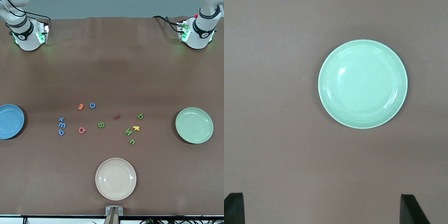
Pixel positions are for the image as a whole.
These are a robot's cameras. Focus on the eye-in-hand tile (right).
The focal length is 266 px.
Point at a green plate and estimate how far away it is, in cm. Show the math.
Position in the image: (362, 84)
Edge pixels: (318, 84), (407, 84)
Span in the image = 407 − 318 = 89 px
True span ≈ 20.1 cm
Distance = focal length × true span ÷ span in the image = 266 × 20.1 ÷ 89 = 60.1 cm
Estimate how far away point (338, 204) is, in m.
0.67
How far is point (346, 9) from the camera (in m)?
0.60
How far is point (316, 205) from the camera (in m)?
0.67
